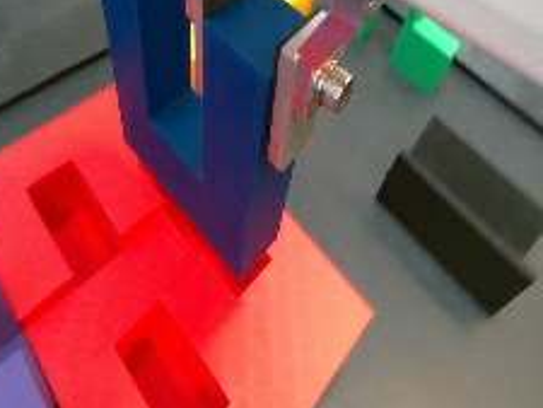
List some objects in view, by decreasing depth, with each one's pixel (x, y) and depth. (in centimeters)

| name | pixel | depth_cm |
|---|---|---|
| green block | [370, 25] | 48.6 |
| green block | [423, 51] | 43.2 |

